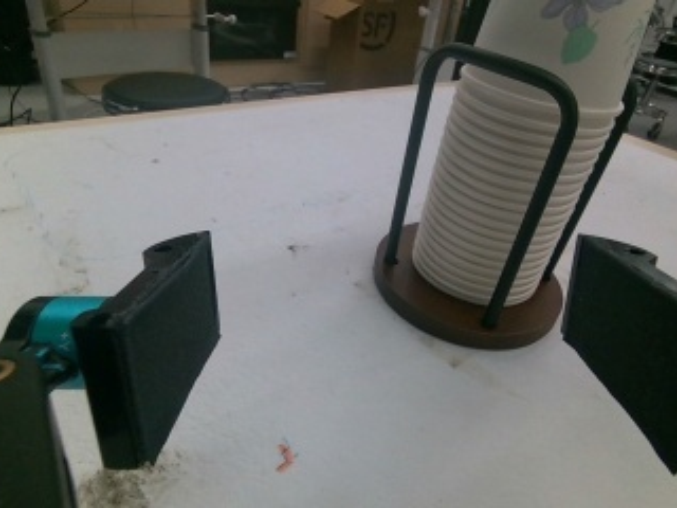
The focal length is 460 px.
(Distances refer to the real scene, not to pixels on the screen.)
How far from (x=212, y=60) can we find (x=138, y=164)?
245.7cm

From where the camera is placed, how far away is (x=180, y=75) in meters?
1.294

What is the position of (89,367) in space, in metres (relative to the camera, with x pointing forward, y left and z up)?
(0.068, 0.036, -0.017)

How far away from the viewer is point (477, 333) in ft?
0.728

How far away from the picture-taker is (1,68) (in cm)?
206.6

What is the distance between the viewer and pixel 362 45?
2.470 metres

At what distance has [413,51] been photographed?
2619 millimetres

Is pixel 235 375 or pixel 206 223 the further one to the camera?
pixel 206 223

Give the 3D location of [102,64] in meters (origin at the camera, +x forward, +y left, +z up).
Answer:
(1.690, 0.862, 0.693)

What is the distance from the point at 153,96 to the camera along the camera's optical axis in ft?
3.700

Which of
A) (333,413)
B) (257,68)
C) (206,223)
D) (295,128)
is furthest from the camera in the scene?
(257,68)

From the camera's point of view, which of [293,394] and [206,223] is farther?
[206,223]

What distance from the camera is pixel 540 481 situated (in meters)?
0.173

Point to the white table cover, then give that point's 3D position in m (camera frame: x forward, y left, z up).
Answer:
[221,178], at (0.349, 0.088, 0.057)

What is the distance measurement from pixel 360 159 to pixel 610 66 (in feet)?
0.823

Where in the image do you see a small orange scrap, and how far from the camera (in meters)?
(286, 454), 0.172 meters

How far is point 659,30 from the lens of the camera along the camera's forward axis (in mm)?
3566

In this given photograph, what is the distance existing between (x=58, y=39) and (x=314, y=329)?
178.5 cm

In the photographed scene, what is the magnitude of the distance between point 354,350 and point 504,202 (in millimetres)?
98
